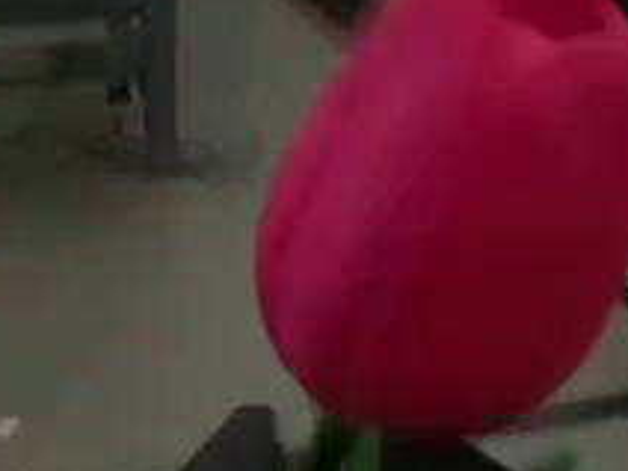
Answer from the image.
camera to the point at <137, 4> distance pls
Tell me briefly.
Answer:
Roughly 254 centimetres.
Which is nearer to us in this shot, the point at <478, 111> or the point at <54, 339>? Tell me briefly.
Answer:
The point at <478, 111>, it seems.
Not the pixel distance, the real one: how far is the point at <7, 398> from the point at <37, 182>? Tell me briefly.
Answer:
About 94 centimetres.
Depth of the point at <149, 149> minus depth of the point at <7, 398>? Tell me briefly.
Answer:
About 91 centimetres.
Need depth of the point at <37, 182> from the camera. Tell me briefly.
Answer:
Roughly 263 centimetres.
